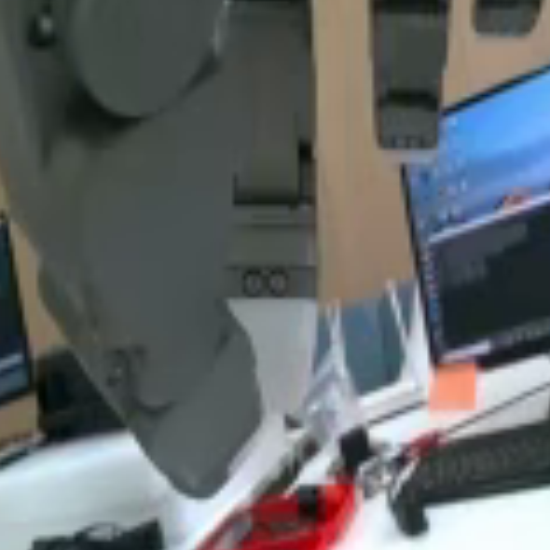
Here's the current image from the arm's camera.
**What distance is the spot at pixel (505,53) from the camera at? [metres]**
2.409m

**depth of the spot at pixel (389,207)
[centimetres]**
266.3cm

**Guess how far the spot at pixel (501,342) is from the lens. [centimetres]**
94.6cm

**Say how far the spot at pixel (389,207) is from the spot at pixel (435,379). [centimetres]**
173.1cm

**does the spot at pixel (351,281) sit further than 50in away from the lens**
yes

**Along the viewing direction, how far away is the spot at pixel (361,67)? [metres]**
2.666m

